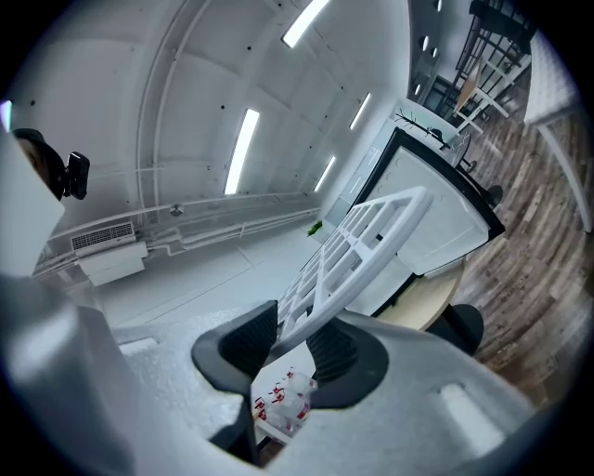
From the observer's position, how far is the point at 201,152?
180.5cm

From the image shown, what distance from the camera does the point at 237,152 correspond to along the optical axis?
1516mm

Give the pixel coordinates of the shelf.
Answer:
[357, 256]

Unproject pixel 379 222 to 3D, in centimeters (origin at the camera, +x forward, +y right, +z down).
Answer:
(9.1, 5.7, -1.0)

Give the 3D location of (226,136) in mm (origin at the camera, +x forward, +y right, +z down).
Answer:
(1919, -1211, -1715)

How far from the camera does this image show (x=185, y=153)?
1.606 meters

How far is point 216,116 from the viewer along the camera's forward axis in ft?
5.152

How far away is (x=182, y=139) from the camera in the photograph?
4.716 ft

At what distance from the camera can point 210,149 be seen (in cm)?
186.7

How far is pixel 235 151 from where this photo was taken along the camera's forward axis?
148.9 cm

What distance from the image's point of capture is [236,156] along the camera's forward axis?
1.548 metres
